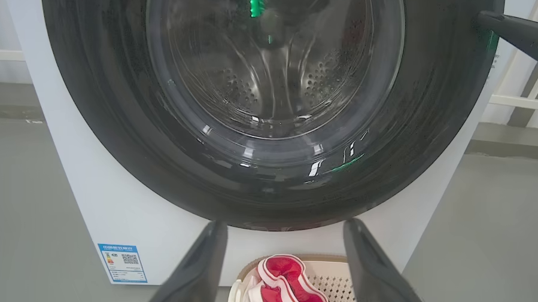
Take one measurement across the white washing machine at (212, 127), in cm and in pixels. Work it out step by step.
True span ≈ 57.9 cm
Endpoints: (49, 127), (474, 127)
Span in pixels = 474 − 49 = 425 px
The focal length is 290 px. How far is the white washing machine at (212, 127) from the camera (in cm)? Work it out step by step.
Depth = focal length × true span ÷ span in pixels = 290 × 57.9 ÷ 425 = 39.5 cm
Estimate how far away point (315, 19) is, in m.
0.352
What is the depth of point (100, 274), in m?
0.606
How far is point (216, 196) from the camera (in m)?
0.412
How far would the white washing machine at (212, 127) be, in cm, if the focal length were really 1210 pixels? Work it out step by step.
Depth = focal length × true span ÷ span in pixels = 1210 × 57.9 ÷ 425 = 164.8 cm
